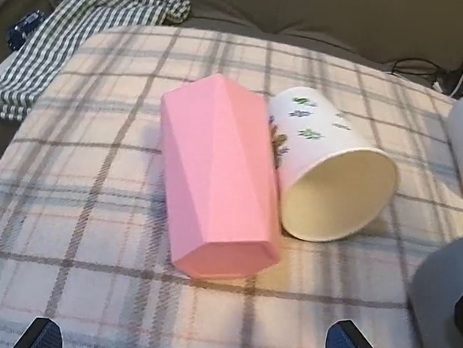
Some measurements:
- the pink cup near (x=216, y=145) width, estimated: 5.3 cm
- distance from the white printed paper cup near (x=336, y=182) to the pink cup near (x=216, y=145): 8.4 cm
